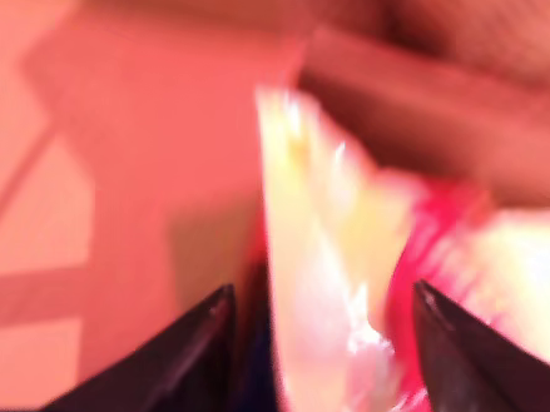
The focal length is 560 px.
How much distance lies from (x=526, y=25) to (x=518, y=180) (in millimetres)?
64

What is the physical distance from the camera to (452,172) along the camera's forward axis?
22.1 cm

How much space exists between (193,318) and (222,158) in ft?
0.385

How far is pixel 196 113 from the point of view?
0.227 metres

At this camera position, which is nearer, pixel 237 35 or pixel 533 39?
pixel 533 39

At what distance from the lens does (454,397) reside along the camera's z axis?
0.340 ft

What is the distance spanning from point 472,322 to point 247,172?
0.131 metres

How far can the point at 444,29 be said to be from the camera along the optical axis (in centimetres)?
21.7

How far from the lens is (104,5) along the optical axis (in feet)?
0.757

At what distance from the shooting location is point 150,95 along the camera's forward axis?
0.737ft

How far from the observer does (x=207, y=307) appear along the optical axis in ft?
0.389

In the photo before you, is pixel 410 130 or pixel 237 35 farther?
pixel 237 35

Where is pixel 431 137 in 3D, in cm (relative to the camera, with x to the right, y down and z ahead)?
(5.6, -2.5, 19.9)

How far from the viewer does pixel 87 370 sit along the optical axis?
0.628 ft

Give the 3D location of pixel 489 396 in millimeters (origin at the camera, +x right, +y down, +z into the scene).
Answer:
(33, 29, 88)

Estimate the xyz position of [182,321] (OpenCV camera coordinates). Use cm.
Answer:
(-1.8, 2.2, 11.3)

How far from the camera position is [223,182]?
22.0 centimetres

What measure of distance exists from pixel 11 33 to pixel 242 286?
0.130 meters

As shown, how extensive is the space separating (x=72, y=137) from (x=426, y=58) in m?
0.148

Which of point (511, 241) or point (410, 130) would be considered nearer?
point (410, 130)

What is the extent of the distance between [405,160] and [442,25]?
55 millimetres
